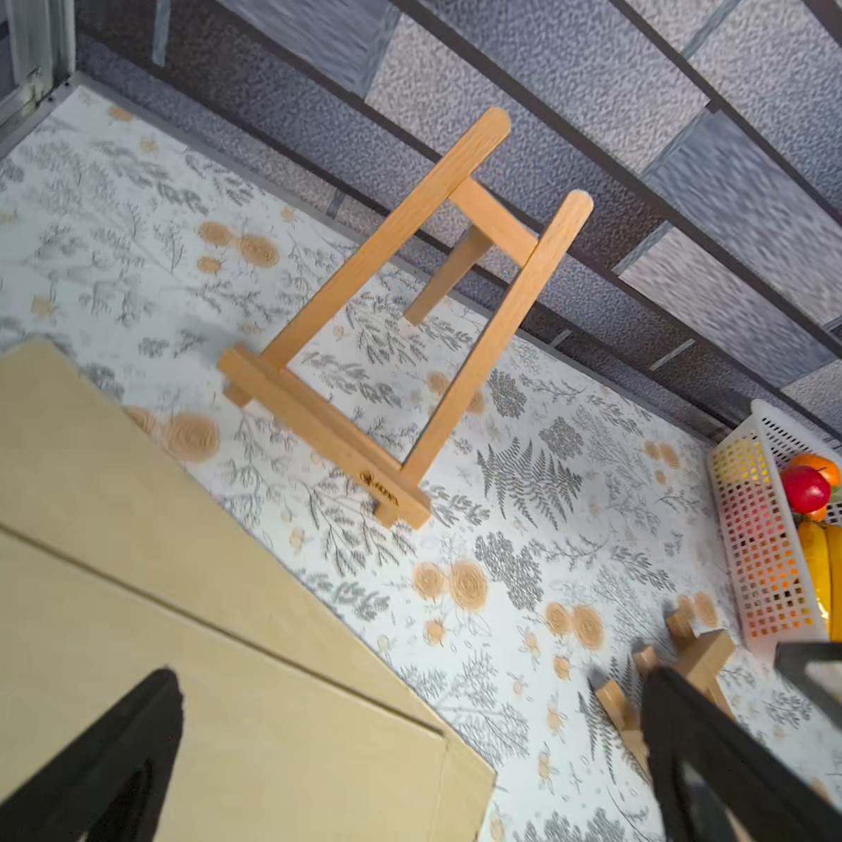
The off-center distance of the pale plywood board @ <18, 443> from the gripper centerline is 24 centimetres to the left.
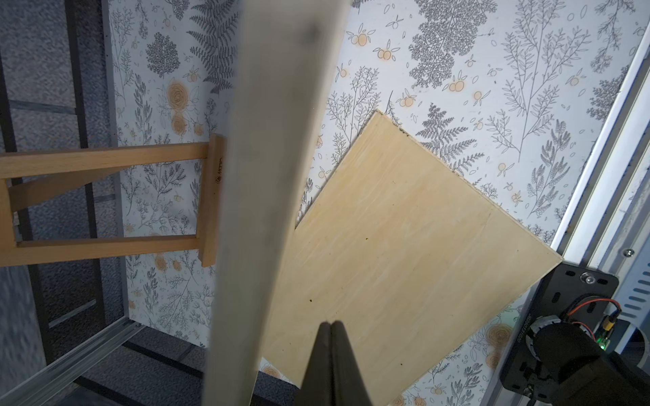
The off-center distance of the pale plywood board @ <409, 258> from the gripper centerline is 12 centimetres to the right.
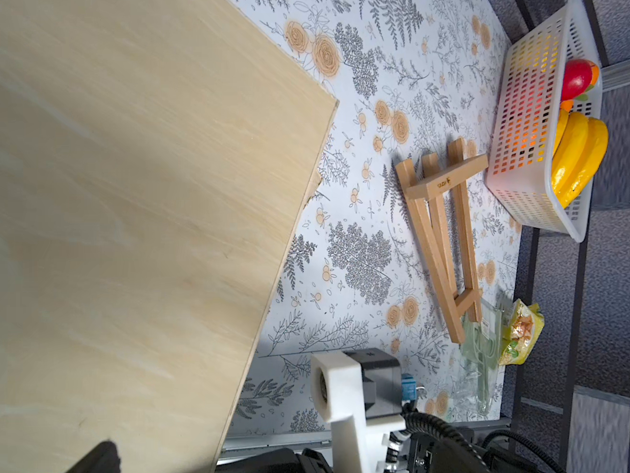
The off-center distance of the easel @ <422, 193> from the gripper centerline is 19 centimetres to the right.
